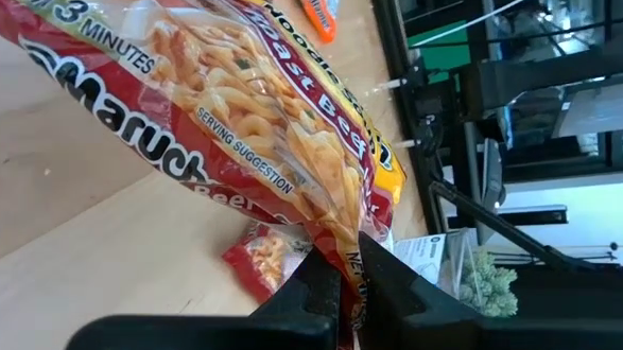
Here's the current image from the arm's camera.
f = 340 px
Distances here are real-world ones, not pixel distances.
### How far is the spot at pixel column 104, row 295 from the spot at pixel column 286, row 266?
Around 109 mm.

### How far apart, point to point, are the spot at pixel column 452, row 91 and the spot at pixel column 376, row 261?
roughly 553 mm

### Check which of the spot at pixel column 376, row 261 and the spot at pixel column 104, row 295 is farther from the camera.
The spot at pixel column 104, row 295 is further away.

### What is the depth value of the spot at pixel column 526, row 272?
637 mm or so.

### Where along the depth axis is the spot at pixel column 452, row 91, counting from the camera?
It's about 567 mm away.

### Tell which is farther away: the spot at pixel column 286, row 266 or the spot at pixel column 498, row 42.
It's the spot at pixel column 498, row 42.

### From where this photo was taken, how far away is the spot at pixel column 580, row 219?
That's 2684 mm.

